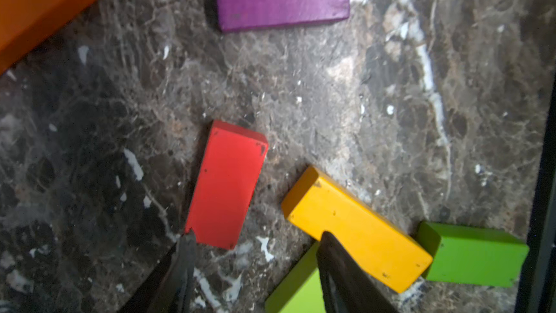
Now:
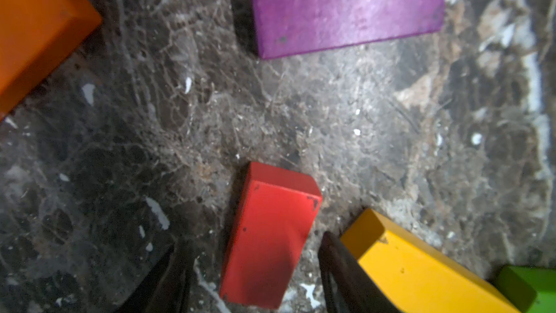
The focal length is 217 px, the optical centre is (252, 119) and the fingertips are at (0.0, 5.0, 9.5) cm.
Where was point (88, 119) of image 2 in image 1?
[80, 76]
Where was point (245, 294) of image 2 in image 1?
[202, 234]
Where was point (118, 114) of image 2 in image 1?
[106, 73]
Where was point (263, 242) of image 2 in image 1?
[220, 185]
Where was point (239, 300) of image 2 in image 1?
[197, 240]
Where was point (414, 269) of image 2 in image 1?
[343, 211]
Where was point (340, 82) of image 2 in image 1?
[285, 58]
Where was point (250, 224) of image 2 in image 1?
[210, 166]
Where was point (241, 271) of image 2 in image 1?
[200, 211]
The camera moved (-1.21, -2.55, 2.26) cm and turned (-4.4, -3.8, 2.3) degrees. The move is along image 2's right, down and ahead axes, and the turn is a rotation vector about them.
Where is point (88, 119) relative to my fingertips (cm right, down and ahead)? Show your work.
In image 1: (80, 76)
Lens distortion: small
Without the rotation = (80, 76) rotated by (4.4, 3.8, -2.3) degrees = (98, 67)
Disparity in y = 67 - 119 = -52 px
Pixels from centre = 67 - 119 = -52 px
Depth = (focal length · move down - pixels from centre · move ahead) / disparity = (217 · (-2.55) - (-52) · 2.26) / (-52) = (-553.35 - (-117.52)) / (-52) = -435.83 / (-52) = 8.4 cm
Right of the camera = (x - centre x) · depth / focal length = (88 - 252) · 8.4 / 217 = -6.3 cm
Down from the camera = (y - centre y) · depth / focal length = (119 - 119) · 8.4 / 217 = 0.0 cm
Offset = (right, down, depth) - fingertips = (-6.3, 0.0, 8.4) - (0.0, 5.0, 9.5) = (-6.3, -5.0, -1.1) cm
Between the fingers? no
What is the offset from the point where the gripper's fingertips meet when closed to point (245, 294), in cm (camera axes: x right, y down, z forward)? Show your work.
In image 1: (202, 234)
Lens distortion: small
Without the rotation = (202, 234) rotated by (4.4, 3.8, -2.3) degrees = (223, 214)
Disparity in y = 214 - 294 = -80 px
Pixels from centre = 214 - 119 = 95 px
Depth = (focal length · move down - pixels from centre · move ahead) / disparity = (217 · (-2.55) - 95 · 2.26) / (-80) = (-553.35 - 214.7) / (-80) = -768.05 / (-80) = 9.6 cm
Right of the camera ≈ -0.3 cm
Down from the camera ≈ 7.3 cm
Offset = (right, down, depth) - fingertips = (-0.3, 7.3, 9.6) - (0.0, 5.0, 9.5) = (-0.3, 2.3, 0.1) cm
Between the fingers? no
